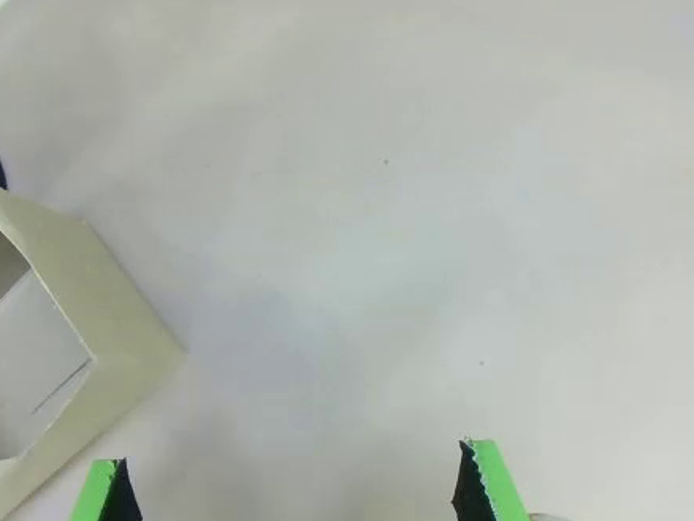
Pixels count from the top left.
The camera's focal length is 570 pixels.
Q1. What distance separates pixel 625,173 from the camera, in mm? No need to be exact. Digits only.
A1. 248

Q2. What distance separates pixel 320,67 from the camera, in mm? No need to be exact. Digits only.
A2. 261

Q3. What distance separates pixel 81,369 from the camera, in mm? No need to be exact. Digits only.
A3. 242

